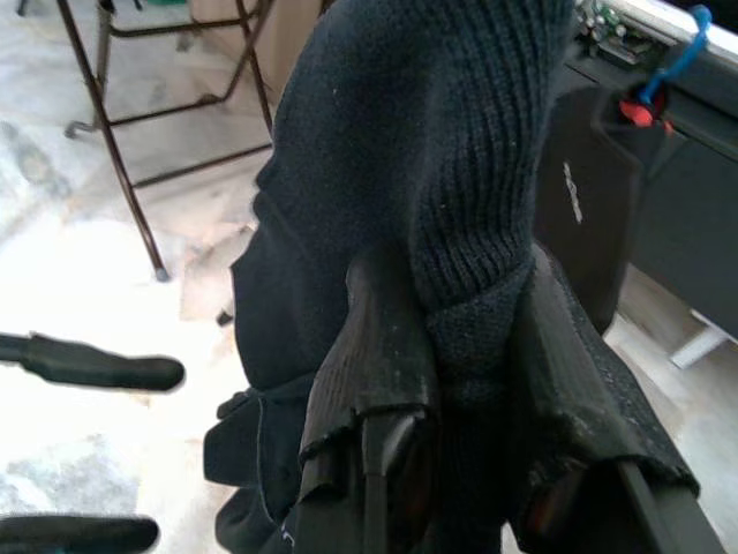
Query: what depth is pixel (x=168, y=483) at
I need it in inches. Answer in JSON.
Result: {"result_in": 31.2}
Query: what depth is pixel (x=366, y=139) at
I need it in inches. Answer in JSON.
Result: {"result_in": 3.6}
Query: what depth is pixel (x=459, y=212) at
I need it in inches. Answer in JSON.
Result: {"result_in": 2.4}
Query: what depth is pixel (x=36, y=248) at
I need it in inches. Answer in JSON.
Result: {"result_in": 40.1}
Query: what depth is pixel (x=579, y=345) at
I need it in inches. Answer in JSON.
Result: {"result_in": 2.4}
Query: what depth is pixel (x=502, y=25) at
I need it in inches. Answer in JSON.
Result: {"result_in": 2.2}
